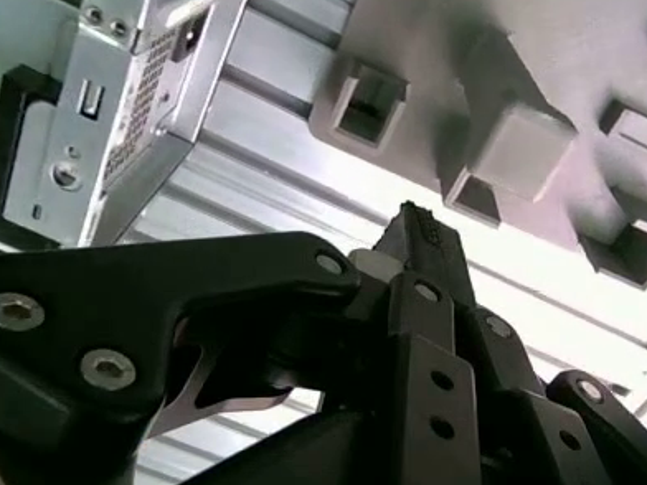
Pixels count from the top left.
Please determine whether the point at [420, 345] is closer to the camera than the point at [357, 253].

yes

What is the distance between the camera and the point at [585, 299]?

39.8cm

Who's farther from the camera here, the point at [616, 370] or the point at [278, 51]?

the point at [616, 370]

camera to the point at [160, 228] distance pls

40.7cm

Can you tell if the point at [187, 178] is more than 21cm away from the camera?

yes

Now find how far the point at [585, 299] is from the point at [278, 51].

23.6cm

